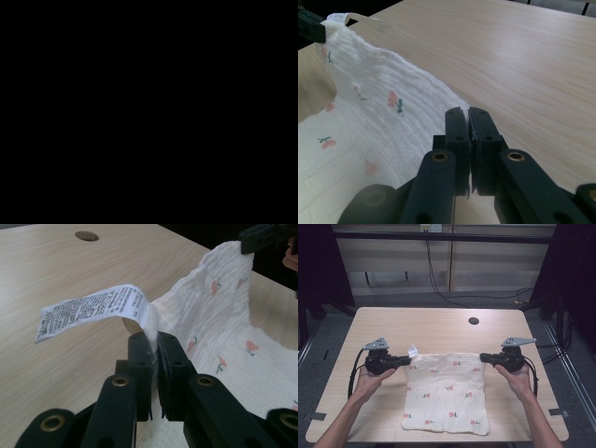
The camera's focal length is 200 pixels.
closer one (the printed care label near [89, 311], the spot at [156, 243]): printed care label near [89, 311]
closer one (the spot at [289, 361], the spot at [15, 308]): spot at [15, 308]
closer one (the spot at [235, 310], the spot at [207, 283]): spot at [207, 283]
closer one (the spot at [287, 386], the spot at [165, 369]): spot at [165, 369]
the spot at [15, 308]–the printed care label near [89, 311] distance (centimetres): 16.6
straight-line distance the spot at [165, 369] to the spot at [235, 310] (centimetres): 24.4
